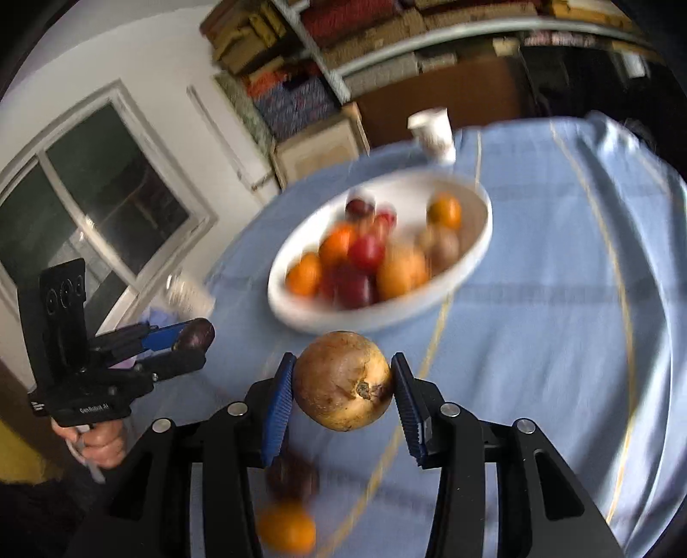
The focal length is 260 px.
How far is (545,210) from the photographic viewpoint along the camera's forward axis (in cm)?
21.5

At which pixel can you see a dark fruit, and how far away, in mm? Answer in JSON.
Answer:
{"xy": [292, 474], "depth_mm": 145}

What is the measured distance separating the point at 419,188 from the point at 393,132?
1050mm

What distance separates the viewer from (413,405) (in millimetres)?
81

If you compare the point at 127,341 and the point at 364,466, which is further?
the point at 127,341

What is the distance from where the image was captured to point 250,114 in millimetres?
1364

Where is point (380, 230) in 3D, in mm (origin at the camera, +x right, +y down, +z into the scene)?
(37, -66, 272)

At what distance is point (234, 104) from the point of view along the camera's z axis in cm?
125.3

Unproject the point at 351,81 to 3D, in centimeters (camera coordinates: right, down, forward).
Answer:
(3.4, -109.3, 104.4)

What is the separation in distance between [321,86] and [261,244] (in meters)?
1.236

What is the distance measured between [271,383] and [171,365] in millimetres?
103

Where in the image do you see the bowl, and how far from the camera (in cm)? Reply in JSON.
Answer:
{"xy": [477, 253], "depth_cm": 17.9}

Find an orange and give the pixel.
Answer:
(286,530)

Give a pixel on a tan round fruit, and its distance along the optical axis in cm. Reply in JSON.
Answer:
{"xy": [344, 380], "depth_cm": 9.7}

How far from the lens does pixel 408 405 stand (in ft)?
0.275

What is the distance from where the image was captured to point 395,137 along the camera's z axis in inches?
45.10

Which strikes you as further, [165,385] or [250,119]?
[250,119]

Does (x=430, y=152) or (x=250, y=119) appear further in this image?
(x=250, y=119)

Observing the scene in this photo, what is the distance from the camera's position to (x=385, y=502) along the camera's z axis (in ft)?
0.409

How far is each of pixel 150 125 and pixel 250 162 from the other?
702 mm

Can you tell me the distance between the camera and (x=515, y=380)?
0.139 m
